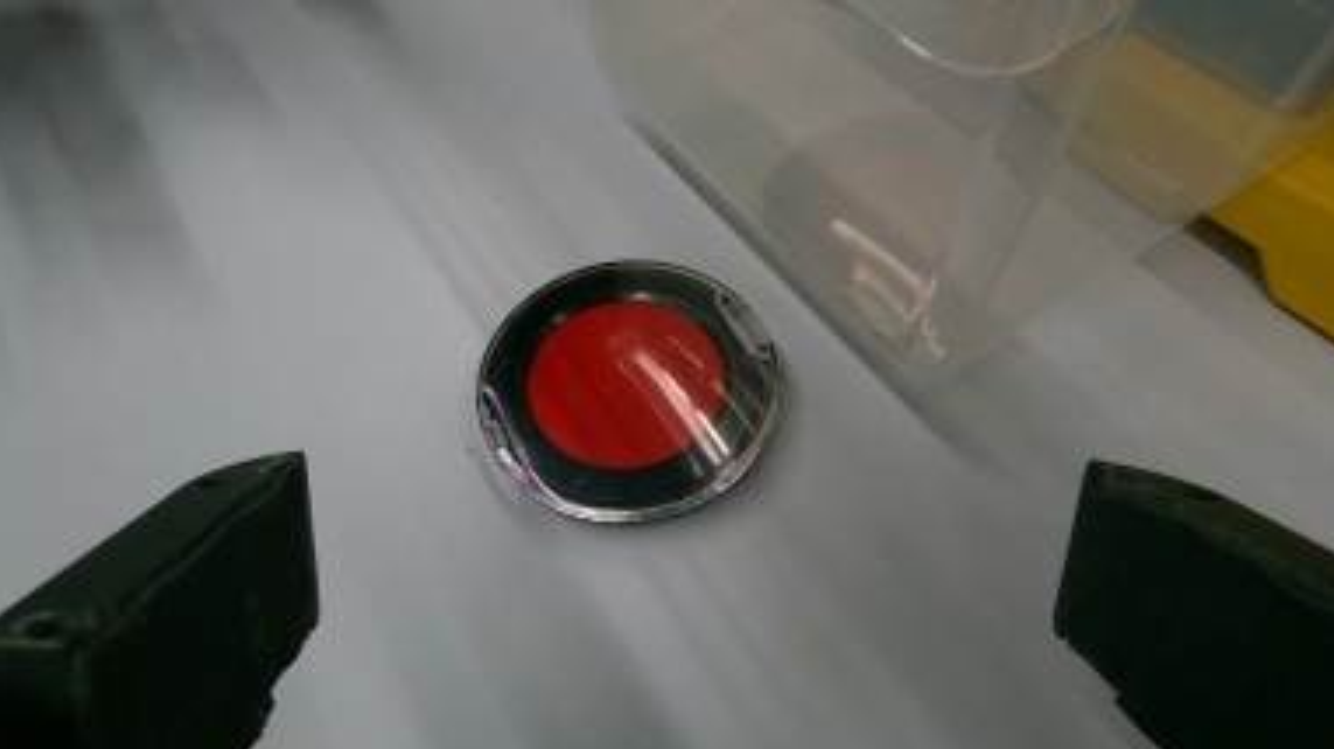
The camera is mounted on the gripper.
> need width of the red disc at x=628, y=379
0.040 m
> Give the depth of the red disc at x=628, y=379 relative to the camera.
0.157 m
